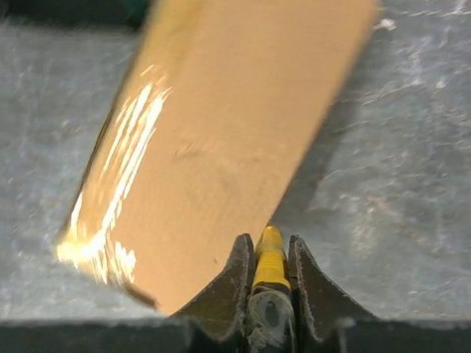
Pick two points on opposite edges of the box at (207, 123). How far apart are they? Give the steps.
Actual span ≈ 9.3 cm
Edge pixels: (125, 80), (295, 170)
Span in the image = sqrt((295 - 125)^2 + (170 - 80)^2) = 192 px
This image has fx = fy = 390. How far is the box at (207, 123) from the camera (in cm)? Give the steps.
Distance from the camera = focal length * actual span / span in the image = 390 * 9.3 / 192 = 18.9 cm
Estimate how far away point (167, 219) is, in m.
0.198
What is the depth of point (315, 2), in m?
0.176
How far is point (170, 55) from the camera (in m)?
0.183
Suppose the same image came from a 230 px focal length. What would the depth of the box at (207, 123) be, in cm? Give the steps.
Distance from the camera = focal length * actual span / span in the image = 230 * 9.3 / 192 = 11.1 cm
